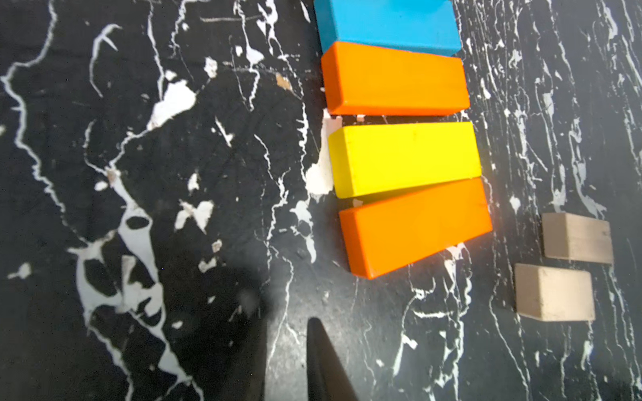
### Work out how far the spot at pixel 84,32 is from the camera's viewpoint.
84 mm

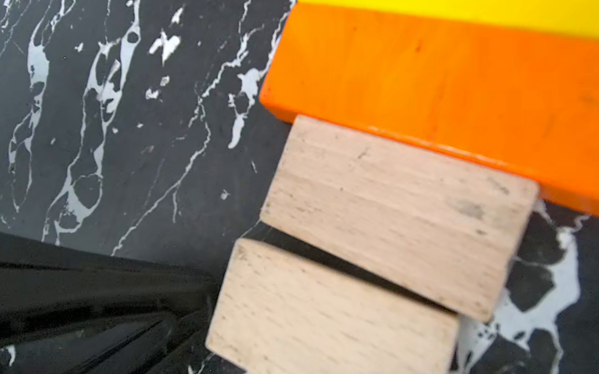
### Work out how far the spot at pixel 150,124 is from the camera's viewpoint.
145 mm

